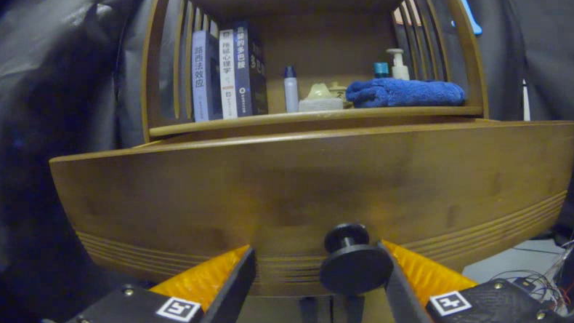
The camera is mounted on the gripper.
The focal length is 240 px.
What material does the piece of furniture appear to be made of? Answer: Brown wood
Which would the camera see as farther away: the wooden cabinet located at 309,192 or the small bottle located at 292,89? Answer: small bottle
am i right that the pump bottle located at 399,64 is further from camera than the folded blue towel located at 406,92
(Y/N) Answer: Y.
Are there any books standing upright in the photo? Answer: Yes, several books are standing upright.
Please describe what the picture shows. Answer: The picture shows a gripper with orange fingers near a black round knob, in front of a piece of furniture whose shelf holds upright books, small toiletry items and a blue cloth.
